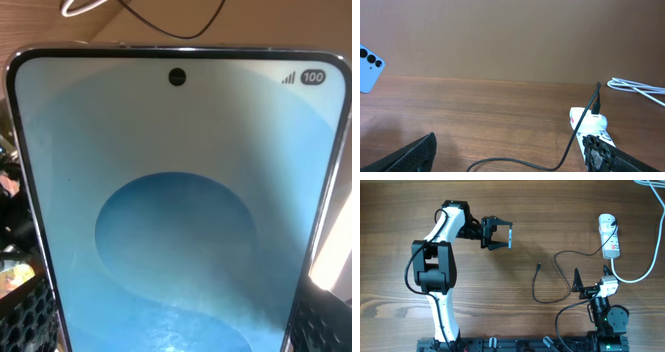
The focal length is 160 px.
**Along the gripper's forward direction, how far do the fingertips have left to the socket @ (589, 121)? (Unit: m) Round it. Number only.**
0.19

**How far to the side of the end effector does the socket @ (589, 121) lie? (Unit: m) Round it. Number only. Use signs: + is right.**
0.16

